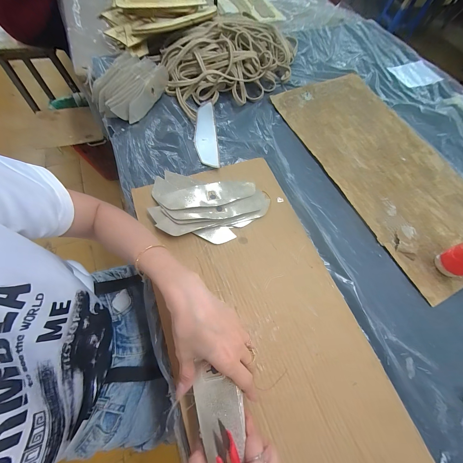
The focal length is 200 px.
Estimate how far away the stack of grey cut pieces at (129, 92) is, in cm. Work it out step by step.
Endpoints: (151, 60), (104, 116)
Physical size ~ 17.4 cm
Size in pixels = sqrt((151 - 104)**2 + (116 - 60)**2) = 73 px
Distance from the camera = focal length * physical size / size in pixels = 200 * 17.4 / 73 = 47.7 cm
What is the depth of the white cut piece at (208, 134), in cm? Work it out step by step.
Endpoints: (205, 102), (211, 167)
Physical size ~ 14.1 cm
Size in pixels = sqrt((211 - 205)**2 + (167 - 102)**2) = 65 px
Distance from the camera = focal length * physical size / size in pixels = 200 * 14.1 / 65 = 43.4 cm
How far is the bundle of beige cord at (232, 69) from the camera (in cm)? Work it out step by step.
Endpoints: (165, 90), (293, 45)
Physical size ~ 35.0 cm
Size in pixels = sqrt((293 - 165)**2 + (90 - 45)**2) = 136 px
Distance from the camera = focal length * physical size / size in pixels = 200 * 35.0 / 136 = 51.5 cm
